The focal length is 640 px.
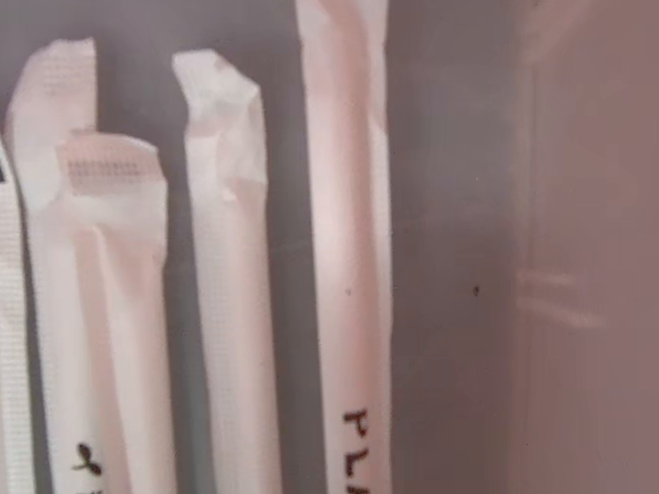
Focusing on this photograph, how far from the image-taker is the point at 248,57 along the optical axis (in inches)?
4.11

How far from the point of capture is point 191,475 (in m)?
0.11

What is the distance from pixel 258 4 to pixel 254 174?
0.081 ft

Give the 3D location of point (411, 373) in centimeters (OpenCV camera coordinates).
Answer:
(1.4, 2.0, 10.4)

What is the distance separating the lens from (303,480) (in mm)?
106

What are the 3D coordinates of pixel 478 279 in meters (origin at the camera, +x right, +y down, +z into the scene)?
(0.025, 0.005, 0.104)

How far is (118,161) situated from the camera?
4.06 inches

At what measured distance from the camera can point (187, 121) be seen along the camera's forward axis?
105mm

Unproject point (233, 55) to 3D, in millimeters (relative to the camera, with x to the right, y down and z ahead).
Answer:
(-15, -28, 105)

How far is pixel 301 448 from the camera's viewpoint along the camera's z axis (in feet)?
0.35

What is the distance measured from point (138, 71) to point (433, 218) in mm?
52

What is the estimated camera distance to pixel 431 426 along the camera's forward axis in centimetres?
10.4

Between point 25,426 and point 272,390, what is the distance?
0.04 m

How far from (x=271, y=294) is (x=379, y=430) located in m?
0.03

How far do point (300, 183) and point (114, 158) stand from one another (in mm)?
29

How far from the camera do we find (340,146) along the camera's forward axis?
98 mm

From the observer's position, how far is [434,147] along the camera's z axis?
4.11 inches
